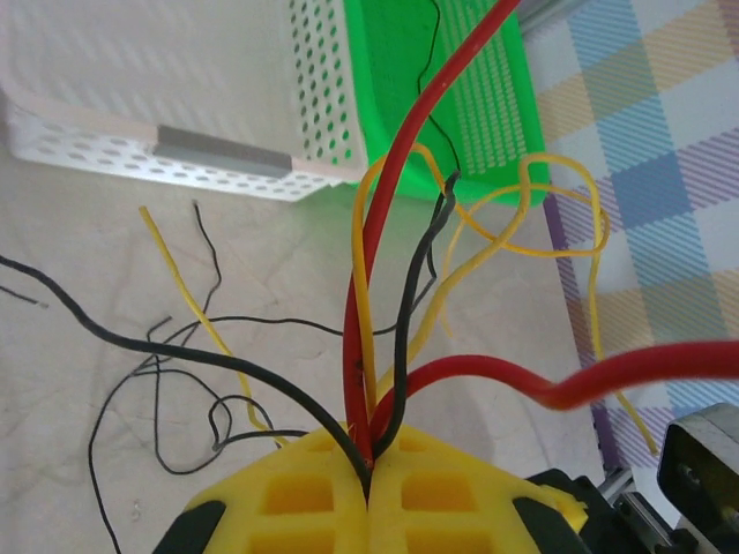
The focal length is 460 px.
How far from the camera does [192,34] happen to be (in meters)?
0.344

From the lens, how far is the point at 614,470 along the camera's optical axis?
0.678 meters

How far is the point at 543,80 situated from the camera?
0.757 meters

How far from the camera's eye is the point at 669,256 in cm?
63.4

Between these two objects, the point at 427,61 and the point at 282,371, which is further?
the point at 427,61

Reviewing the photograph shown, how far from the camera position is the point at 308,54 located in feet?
1.229

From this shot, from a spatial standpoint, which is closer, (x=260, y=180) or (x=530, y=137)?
(x=260, y=180)

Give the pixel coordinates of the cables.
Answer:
[374,229]

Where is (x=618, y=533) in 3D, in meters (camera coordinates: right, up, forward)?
(0.115, -0.115, 0.202)

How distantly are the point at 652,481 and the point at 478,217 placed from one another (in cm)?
47.9

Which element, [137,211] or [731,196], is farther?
[731,196]

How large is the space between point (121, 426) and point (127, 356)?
40 mm

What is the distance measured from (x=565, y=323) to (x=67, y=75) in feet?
2.058

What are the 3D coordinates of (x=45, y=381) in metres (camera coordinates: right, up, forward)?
(-0.171, -0.055, 0.242)

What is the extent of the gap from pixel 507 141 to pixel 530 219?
0.571 feet

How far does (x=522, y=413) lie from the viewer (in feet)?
1.728

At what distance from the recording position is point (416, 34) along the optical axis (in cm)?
54.3

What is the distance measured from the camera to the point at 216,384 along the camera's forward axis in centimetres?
30.1
